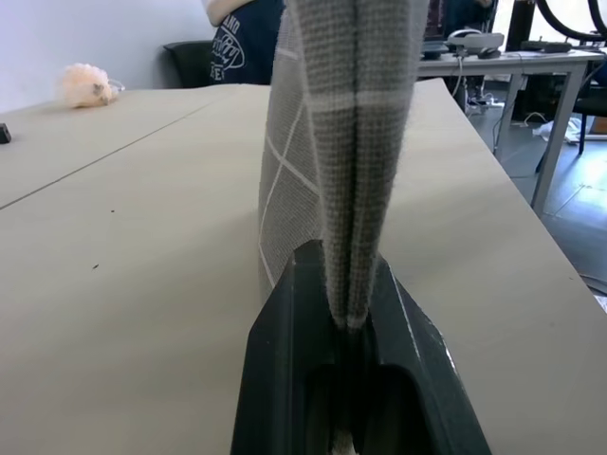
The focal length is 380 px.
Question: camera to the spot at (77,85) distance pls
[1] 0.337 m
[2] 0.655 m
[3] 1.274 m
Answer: [2]

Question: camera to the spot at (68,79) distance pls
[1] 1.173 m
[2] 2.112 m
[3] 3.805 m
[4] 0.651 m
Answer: [4]

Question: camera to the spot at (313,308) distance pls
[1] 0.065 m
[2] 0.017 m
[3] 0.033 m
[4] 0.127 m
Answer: [1]

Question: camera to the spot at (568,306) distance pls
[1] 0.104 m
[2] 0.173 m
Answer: [2]

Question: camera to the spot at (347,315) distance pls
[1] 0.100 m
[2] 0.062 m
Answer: [2]

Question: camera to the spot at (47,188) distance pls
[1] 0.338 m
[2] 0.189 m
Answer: [1]

